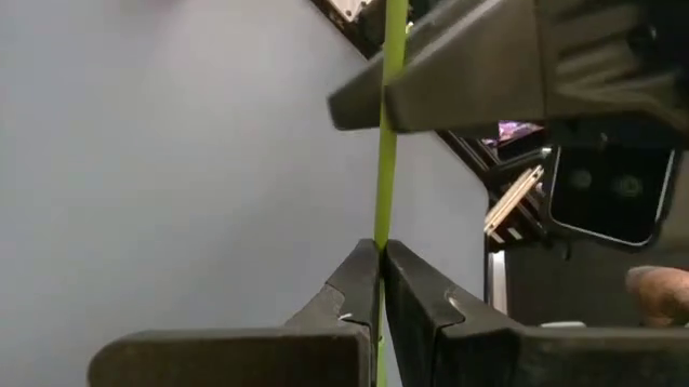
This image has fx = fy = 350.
Prompt: Camera distance of the thin green stem at pixel x=382, y=219 (metres)? Round it. Just the number.
Response: 0.10

Prompt: Camera distance of the spot at x=134, y=290 (metres)? Round it. Just the number.
Response: 0.24

Prompt: Camera distance of the spot at x=609, y=198 (metres)? Round it. Just the number.
Response: 0.14

Prompt: Camera distance of the spot at x=182, y=125 (metres)? Round it. Just the number.
Response: 0.30

